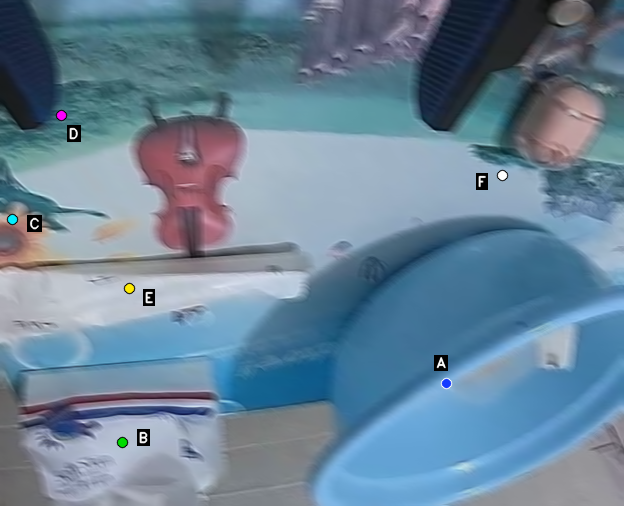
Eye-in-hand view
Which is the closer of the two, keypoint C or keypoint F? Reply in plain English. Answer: Keypoint C, by the look of it.
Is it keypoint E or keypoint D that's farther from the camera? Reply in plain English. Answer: Keypoint E sits farther back.
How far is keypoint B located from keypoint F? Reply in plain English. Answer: Roughly 26.8 centimetres.
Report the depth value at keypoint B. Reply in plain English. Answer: That's 30.3 centimetres.
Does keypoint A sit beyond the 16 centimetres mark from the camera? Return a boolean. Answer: true
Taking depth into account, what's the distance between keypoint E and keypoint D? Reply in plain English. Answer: approx 9.5 centimetres
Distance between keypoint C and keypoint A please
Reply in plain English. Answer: Around 20.7 centimetres.
